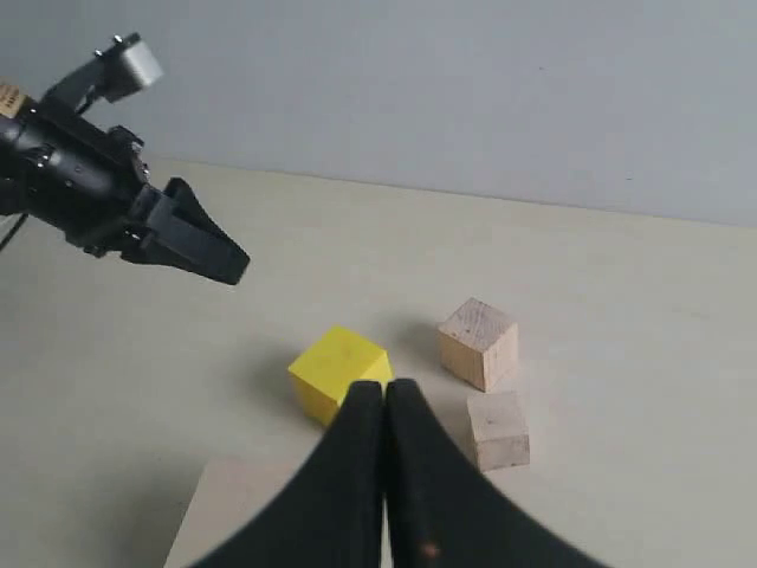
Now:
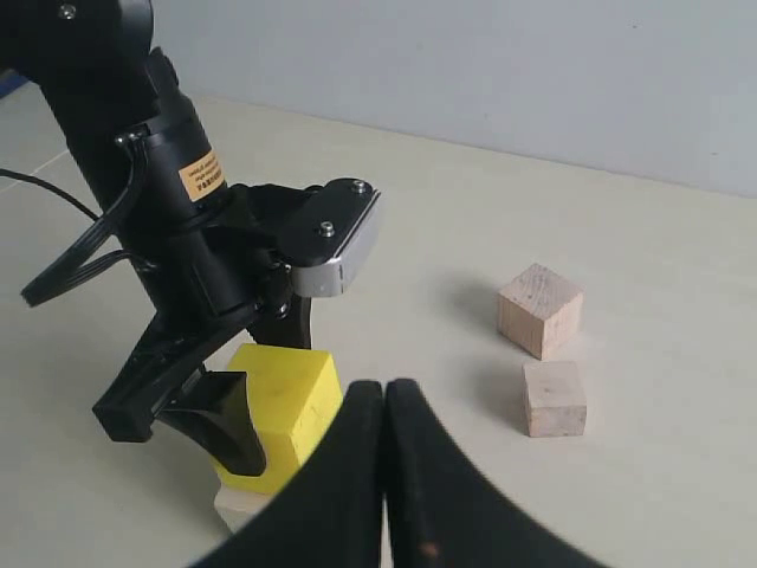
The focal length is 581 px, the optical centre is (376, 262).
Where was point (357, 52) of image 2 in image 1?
[289, 103]
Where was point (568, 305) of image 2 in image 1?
[504, 336]
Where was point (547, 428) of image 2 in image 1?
[494, 460]
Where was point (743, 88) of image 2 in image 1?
[648, 119]
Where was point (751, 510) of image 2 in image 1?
[692, 523]
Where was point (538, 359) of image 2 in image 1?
[482, 391]
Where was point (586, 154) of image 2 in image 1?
[513, 188]
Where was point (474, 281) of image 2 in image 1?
[416, 318]
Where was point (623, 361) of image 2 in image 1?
[562, 386]
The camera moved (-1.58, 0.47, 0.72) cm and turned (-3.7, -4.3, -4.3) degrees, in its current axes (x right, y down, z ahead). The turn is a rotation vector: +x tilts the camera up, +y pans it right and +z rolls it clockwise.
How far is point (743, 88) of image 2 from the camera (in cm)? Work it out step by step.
Same point in image 1: (648, 119)
Lens distortion: small
With the camera's turn undone = (648, 119) rotated by (3.7, 4.3, 4.3) degrees = (721, 96)
Disparity in x = 721 - 743 = -22 px
Pixels from centre = 721 - 376 = 345 px
Depth = (focal length * move right - pixels from centre * move ahead) / disparity = (581 * (-1.58) - 345 * 0.72) / (-22) = (-917.98 - 248.4) / (-22) = -1166.38 / (-22) = 53.0 cm
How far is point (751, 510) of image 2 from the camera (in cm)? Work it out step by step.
Same point in image 1: (692, 523)
Lens distortion: small
With the camera's turn undone = (692, 523) rotated by (3.7, 4.3, 4.3) degrees = (721, 514)
Disparity in x = 721 - 751 = -30 px
Pixels from centre = 721 - 376 = 345 px
Depth = (focal length * move right - pixels from centre * move ahead) / disparity = (581 * (-1.58) - 345 * 0.72) / (-30) = (-917.98 - 248.4) / (-30) = -1166.38 / (-30) = 38.9 cm
